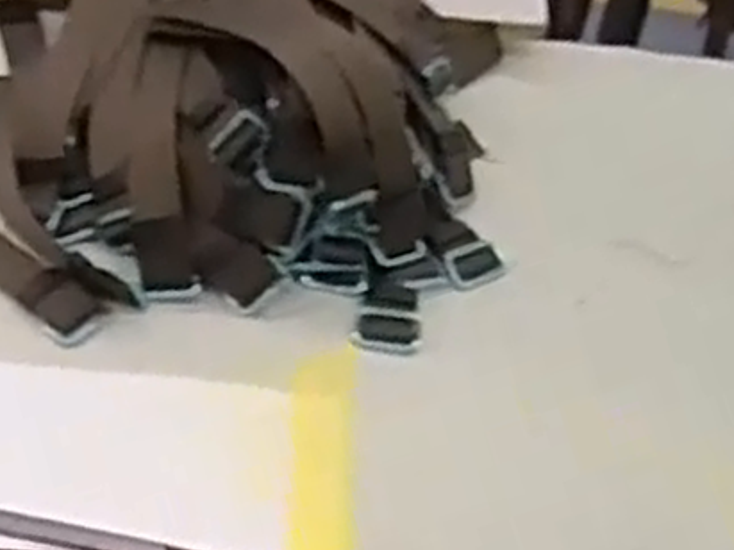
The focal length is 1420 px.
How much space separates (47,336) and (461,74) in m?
0.470

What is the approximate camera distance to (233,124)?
1087 mm

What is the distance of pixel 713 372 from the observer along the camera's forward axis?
1258 millimetres

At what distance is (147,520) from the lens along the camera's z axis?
928 millimetres

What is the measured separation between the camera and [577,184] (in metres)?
1.243

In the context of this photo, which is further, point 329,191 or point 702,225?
point 702,225

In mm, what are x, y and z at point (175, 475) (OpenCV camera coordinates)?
(-128, 135, 945)

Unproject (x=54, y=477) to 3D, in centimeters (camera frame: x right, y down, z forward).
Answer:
(-20.8, 13.5, 93.2)

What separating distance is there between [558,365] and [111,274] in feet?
1.354

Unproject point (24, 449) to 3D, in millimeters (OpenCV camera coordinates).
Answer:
(-231, 117, 942)

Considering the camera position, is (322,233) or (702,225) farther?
(702,225)

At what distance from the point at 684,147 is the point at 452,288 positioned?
24.9cm

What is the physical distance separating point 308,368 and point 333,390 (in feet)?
0.079

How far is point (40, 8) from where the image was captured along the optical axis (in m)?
1.321

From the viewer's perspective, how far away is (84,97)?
1152 mm

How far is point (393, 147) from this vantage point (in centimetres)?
111.8

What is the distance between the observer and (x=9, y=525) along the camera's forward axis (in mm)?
916

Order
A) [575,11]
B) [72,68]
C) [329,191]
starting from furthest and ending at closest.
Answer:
1. [575,11]
2. [72,68]
3. [329,191]

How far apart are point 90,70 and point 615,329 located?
1.637 ft

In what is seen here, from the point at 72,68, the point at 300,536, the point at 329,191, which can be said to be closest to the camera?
the point at 300,536

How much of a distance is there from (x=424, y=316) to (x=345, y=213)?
0.100 m

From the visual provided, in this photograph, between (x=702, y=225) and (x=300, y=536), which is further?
(x=702, y=225)

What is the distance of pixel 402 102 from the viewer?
3.733 feet
